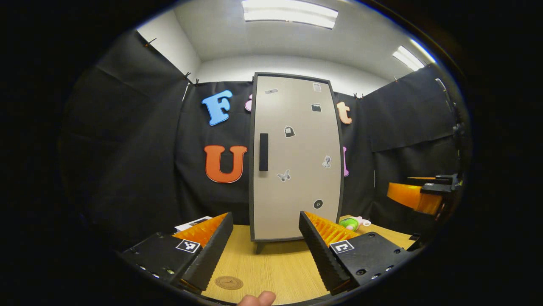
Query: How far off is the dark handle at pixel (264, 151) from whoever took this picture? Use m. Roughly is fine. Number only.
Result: 0.48
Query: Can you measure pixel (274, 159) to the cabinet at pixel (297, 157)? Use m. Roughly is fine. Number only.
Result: 0.09
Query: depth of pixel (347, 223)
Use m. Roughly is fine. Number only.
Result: 0.54
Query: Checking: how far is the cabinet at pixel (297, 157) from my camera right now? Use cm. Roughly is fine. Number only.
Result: 49
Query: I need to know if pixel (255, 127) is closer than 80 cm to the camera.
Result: Yep
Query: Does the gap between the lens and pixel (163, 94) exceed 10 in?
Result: Yep
